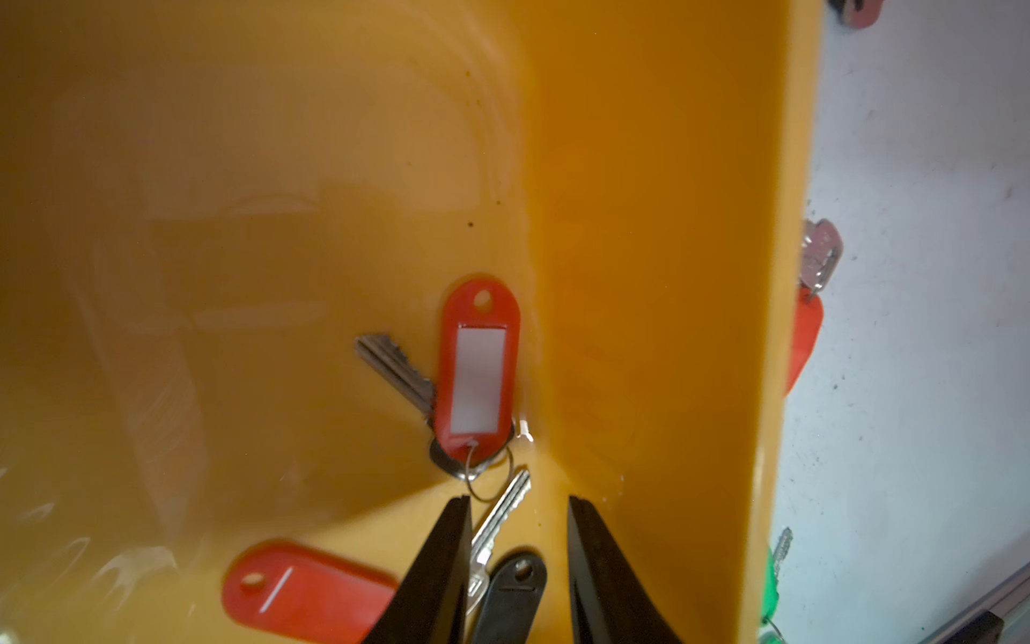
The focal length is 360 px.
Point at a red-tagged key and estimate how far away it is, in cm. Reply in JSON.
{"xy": [480, 309], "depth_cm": 10.1}
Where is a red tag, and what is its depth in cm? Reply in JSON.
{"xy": [298, 593], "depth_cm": 10.0}
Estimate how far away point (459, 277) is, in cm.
9.8
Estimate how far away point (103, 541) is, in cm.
8.3
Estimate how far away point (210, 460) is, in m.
0.087
